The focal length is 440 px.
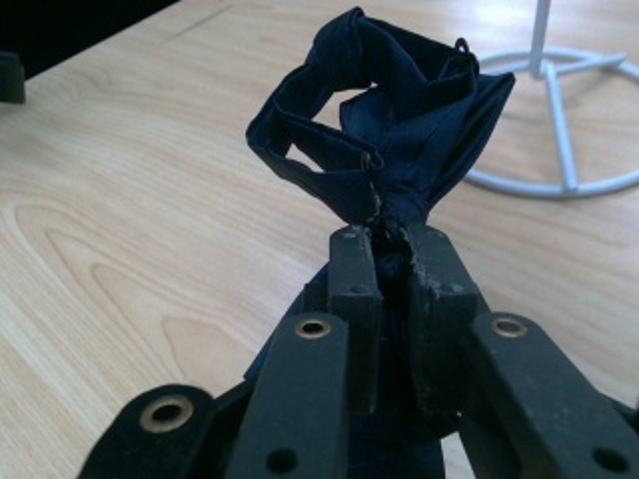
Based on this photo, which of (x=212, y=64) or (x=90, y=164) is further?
(x=212, y=64)

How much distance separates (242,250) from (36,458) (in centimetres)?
10.8

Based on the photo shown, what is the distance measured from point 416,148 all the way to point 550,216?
98mm

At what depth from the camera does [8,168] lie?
30.2 cm

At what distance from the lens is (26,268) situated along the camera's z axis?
230mm

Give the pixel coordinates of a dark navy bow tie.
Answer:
[388, 120]

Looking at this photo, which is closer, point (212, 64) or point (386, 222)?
point (386, 222)

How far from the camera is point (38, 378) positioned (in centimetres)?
18.3

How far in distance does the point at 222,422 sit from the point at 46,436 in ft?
0.468

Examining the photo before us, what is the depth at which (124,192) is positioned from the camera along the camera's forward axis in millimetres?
258

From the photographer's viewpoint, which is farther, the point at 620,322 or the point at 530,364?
the point at 620,322

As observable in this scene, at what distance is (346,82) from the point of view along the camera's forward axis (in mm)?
153

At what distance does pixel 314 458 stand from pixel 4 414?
18.1 cm

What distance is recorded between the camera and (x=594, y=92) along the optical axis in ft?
0.773

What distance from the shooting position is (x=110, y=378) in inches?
6.94

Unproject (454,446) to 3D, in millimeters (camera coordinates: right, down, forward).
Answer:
(38, 58, 119)

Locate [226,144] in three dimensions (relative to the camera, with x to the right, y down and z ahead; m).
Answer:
(-0.056, -0.058, 0.271)

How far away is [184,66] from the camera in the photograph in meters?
0.358
